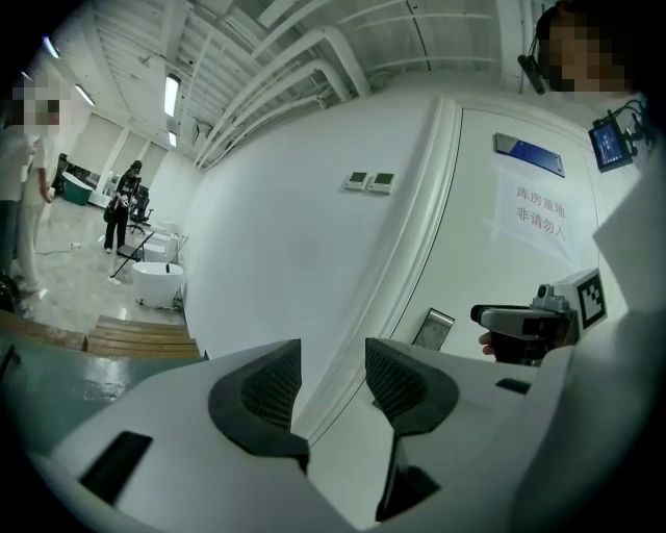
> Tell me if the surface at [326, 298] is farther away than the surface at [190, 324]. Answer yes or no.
no
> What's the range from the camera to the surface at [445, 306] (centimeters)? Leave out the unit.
30.0
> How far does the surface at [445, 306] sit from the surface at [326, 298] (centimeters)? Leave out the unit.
31.6
